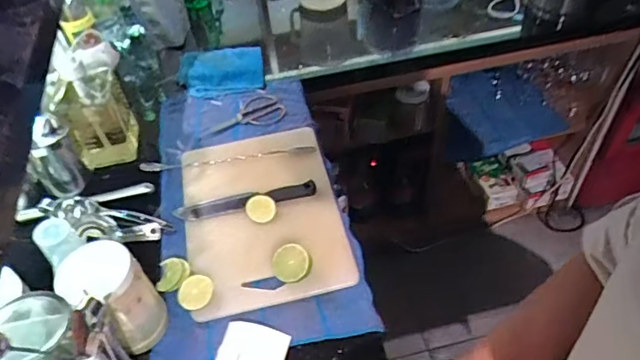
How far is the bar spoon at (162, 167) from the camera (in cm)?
92.1
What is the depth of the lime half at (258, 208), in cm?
82.4
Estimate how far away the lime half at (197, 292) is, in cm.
72.6
